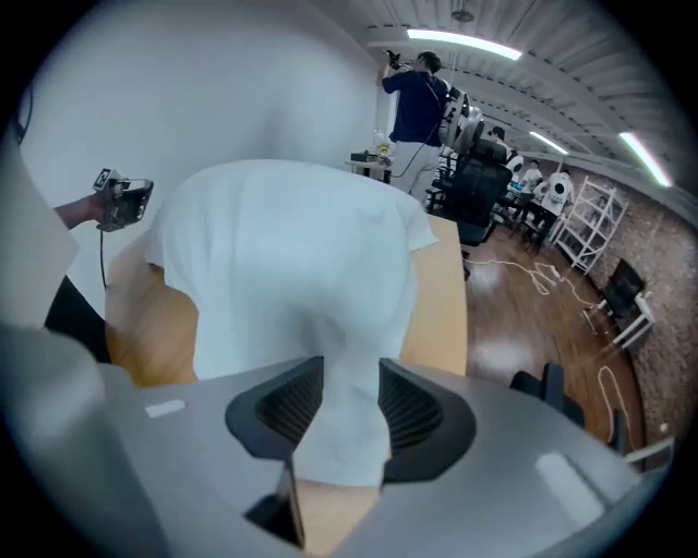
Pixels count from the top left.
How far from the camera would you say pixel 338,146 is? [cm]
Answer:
213.4 cm
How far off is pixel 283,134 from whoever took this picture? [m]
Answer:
1.258 m
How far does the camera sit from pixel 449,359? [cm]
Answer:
20.3 cm
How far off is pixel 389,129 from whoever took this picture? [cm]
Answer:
301.7 cm
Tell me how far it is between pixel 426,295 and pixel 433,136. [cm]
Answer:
138.4 cm
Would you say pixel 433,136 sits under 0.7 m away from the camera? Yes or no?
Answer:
No
